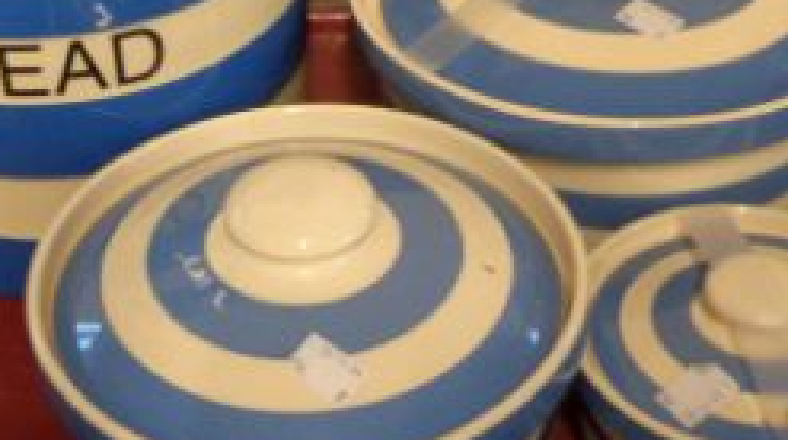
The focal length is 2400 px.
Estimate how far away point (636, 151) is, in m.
0.963
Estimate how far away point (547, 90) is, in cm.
98.5
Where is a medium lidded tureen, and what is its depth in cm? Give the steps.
Pixel: (314, 349)
Endpoints: (27, 298), (563, 393)
Size in pixels = √((563 - 27)² + (393 - 298)²) = 544 px
Physical size ≈ 20.1 cm
Distance = focal length × physical size / size in pixels = 2400 × 20.1 / 544 = 88.7 cm
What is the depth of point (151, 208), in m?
0.946
